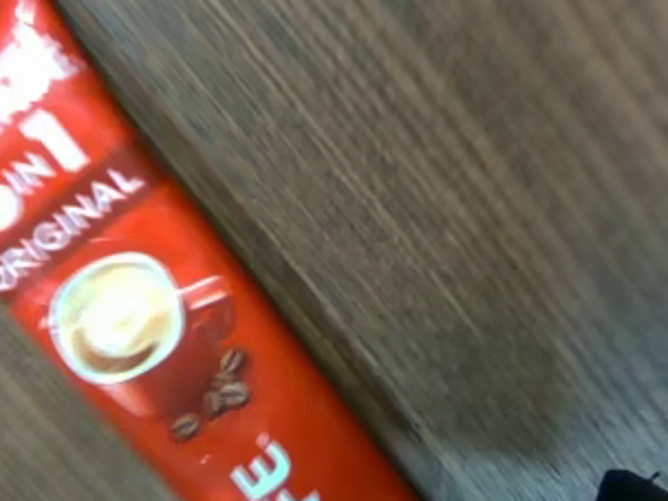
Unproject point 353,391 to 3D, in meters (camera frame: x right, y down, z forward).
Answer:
(0.003, 0.021, 0.110)

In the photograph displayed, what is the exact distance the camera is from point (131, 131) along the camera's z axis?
0.096 m

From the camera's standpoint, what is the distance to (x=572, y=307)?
10.8 cm

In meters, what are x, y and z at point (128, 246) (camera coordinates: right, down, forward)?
(-0.028, -0.001, 0.096)

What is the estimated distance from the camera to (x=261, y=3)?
0.095 meters

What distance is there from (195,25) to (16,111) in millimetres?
27

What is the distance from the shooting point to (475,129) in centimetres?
10.1

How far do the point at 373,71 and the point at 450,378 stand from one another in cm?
4.6

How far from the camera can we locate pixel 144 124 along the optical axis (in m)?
0.098

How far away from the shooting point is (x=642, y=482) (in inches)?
3.59

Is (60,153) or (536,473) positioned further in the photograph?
(536,473)

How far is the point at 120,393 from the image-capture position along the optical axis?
0.099 metres

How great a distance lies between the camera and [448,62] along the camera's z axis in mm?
98

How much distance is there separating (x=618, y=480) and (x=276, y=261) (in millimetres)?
52

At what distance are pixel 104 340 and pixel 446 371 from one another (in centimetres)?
5.0

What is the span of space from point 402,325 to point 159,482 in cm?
4.6

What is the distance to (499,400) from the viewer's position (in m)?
0.111

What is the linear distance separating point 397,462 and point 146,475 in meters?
0.040

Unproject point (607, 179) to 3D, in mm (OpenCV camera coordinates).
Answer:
(37, -10, 103)
